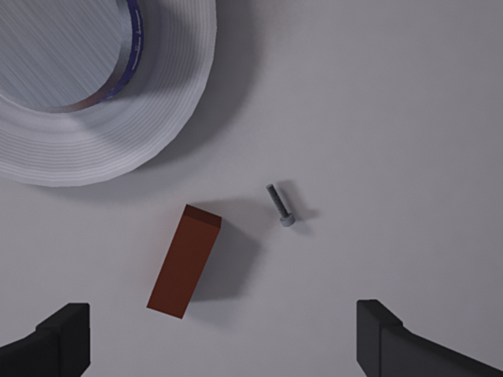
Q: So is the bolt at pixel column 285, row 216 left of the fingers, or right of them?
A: Right
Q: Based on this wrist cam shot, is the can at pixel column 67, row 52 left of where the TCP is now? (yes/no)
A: Yes
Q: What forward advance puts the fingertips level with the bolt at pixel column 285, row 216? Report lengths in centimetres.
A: 13.2 centimetres
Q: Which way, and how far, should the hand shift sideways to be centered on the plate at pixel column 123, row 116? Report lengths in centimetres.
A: 6.4 centimetres to the left
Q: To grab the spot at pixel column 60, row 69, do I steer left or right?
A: Left
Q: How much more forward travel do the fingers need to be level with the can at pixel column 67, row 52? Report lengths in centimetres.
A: 7.1 centimetres
